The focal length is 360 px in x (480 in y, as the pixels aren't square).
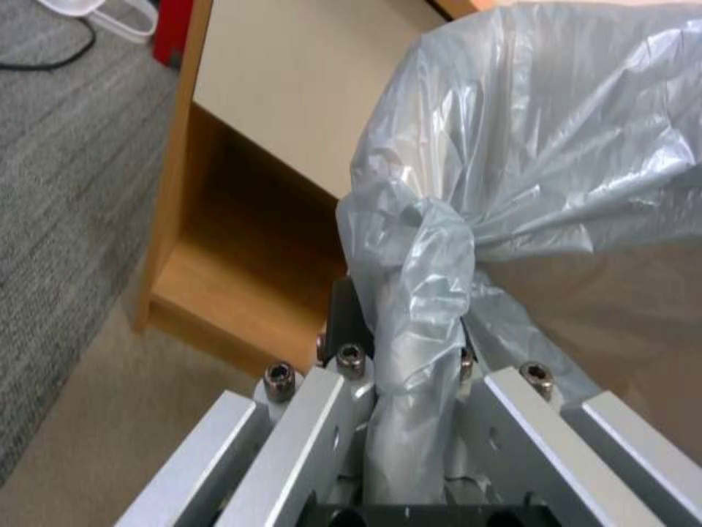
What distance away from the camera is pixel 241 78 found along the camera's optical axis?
0.932 ft

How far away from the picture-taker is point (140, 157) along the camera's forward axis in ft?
2.02

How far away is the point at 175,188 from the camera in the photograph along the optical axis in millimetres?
354

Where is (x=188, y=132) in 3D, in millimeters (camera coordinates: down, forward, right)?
(-90, 327, -150)

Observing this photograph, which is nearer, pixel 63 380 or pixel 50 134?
pixel 63 380

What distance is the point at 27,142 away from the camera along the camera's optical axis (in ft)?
1.69

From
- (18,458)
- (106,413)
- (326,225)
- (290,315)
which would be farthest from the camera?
(326,225)

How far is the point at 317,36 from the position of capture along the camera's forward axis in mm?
263

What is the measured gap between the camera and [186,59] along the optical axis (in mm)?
283

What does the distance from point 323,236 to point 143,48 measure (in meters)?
0.53

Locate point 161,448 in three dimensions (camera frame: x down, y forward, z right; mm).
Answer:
(160, 409, -218)

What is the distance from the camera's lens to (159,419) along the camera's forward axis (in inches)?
16.61

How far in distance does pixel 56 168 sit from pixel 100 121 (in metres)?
0.12

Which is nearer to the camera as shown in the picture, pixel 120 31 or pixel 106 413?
pixel 106 413

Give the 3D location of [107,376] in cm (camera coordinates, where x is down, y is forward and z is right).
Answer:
(10.0, 41.6, -28.6)

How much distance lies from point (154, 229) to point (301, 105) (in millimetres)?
198

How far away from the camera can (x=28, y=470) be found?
1.123 ft

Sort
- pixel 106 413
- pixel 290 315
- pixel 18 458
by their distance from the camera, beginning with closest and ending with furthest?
pixel 18 458, pixel 106 413, pixel 290 315

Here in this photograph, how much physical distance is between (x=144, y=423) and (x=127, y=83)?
53.1 centimetres

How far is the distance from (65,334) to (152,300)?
0.335 feet

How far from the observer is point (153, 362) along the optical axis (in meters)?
0.45

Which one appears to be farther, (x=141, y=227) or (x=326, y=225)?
(x=326, y=225)

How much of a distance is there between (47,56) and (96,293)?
390 millimetres
